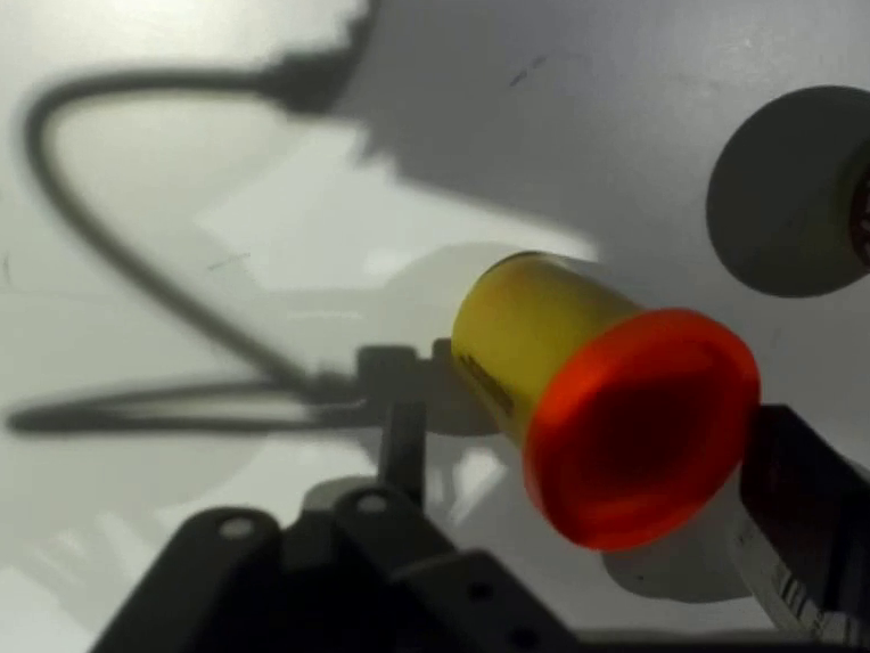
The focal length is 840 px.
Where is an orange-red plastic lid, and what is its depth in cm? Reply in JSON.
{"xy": [653, 394], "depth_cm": 15.7}
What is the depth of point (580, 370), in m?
0.149
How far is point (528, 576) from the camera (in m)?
0.240
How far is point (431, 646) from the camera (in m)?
0.092
